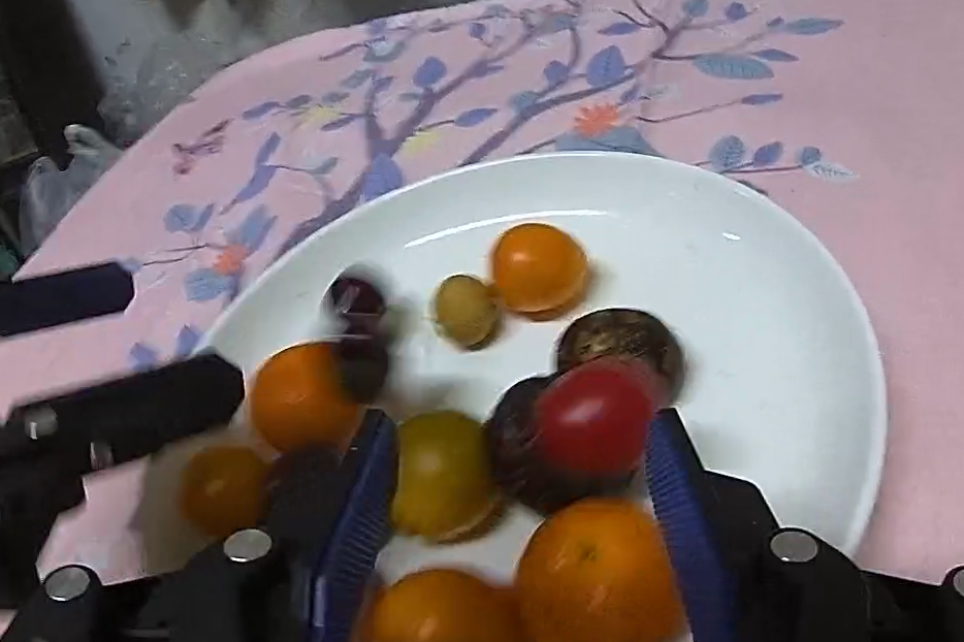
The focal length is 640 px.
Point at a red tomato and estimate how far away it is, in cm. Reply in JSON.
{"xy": [598, 411], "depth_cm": 15.6}
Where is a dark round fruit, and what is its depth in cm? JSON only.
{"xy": [614, 332], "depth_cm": 20.2}
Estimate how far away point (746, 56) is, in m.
0.369
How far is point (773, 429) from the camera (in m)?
0.178
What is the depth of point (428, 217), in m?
0.290
